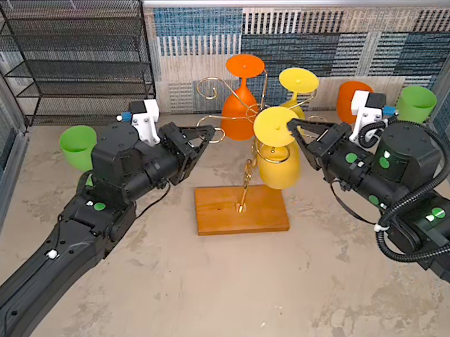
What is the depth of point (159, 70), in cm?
116.3
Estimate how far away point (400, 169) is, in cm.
52.4
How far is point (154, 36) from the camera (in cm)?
108.1
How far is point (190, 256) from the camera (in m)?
0.955
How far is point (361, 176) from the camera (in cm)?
60.0
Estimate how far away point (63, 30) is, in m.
1.049
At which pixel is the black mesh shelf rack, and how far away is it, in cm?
(59, 56), 111.5 cm
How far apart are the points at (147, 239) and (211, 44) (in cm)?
51.9
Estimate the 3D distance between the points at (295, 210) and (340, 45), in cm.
45.6
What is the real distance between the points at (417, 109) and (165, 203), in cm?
65.8
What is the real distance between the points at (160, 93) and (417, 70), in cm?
71.8
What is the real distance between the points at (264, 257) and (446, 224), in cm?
48.9
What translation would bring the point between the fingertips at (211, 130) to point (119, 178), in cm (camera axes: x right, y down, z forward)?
-12.5, 7.4, -15.9
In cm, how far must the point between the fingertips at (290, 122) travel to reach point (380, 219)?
22.2
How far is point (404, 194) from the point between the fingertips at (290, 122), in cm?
22.6
